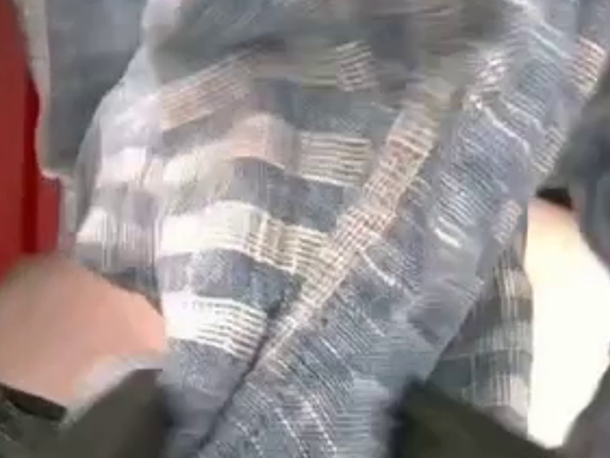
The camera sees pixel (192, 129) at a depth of 11.9 cm.
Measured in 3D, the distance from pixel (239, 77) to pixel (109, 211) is 3.5 cm.
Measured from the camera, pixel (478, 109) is 10.1 cm away.
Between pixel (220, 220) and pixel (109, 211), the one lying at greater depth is pixel (109, 211).
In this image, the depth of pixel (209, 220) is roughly 10.6 cm.
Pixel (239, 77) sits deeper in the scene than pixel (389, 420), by 2.0 cm.
